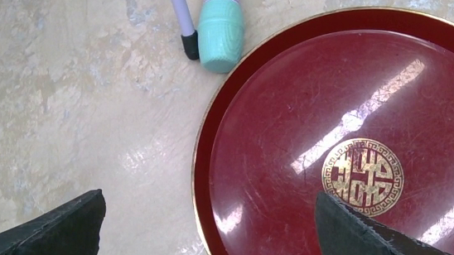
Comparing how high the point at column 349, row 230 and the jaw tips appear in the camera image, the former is lower.
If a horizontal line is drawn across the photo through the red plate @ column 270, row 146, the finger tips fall below it.
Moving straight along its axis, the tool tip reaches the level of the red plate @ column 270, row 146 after 14 cm.
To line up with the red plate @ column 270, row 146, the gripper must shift right.
